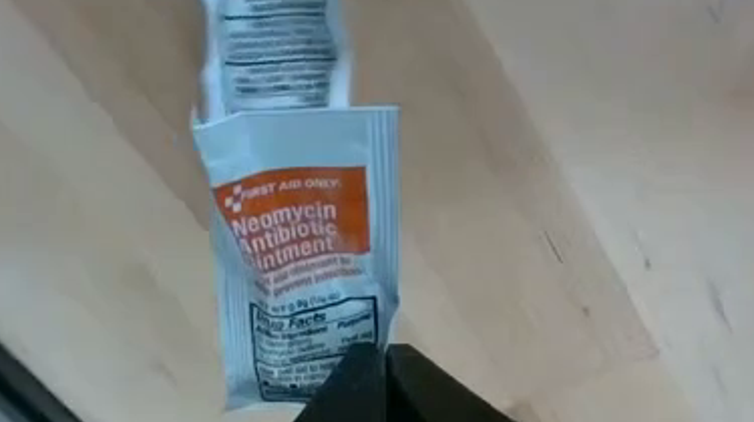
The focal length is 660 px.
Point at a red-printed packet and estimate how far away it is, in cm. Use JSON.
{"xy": [300, 153], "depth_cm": 10.8}
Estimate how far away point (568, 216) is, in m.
0.13
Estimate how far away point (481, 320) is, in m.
0.14
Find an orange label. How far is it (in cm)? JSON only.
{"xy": [294, 209], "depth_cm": 11.0}
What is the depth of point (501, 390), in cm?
15.1
